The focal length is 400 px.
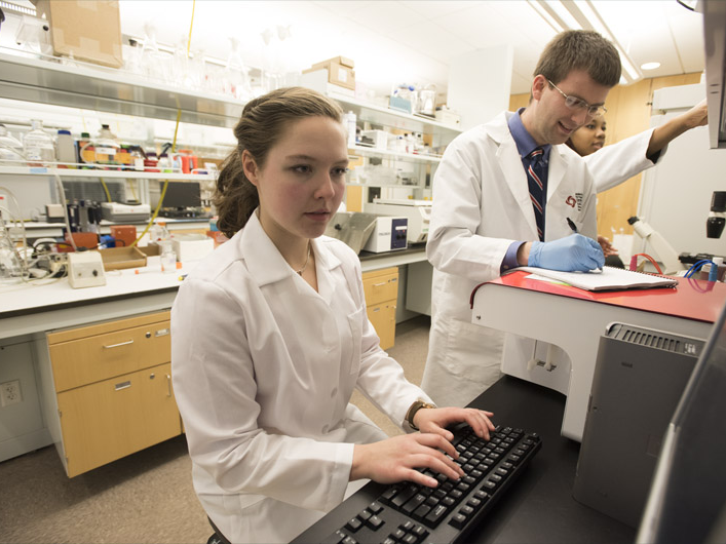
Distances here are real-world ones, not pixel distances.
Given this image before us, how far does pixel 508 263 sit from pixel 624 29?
4.31m

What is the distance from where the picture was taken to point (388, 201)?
10.8 ft

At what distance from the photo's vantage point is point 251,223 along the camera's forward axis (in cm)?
87

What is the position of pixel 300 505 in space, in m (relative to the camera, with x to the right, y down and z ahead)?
(-0.11, 0.41, 0.70)

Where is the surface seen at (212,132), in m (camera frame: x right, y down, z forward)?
(-2.22, -2.04, 5.85)

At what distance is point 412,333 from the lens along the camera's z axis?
369 centimetres

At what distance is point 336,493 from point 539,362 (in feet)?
1.81

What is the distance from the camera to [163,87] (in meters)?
1.90

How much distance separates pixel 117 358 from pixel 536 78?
186 cm

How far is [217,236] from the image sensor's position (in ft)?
8.05

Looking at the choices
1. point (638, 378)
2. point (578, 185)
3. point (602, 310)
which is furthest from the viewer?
point (578, 185)

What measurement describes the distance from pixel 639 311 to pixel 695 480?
15.8 inches

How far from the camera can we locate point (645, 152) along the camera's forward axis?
1.36m

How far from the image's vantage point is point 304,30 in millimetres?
4218

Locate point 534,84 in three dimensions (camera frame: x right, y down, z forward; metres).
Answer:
(0.53, -0.58, 1.24)

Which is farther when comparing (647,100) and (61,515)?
(647,100)

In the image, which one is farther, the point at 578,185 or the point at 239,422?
the point at 578,185

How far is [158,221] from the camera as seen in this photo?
12.9 feet

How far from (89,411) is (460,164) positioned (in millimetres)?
1708

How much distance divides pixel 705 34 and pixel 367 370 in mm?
879

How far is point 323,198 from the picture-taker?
810 millimetres

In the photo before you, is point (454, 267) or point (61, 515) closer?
point (454, 267)

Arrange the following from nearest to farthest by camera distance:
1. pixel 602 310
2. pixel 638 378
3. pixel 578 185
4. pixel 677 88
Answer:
1. pixel 638 378
2. pixel 602 310
3. pixel 578 185
4. pixel 677 88
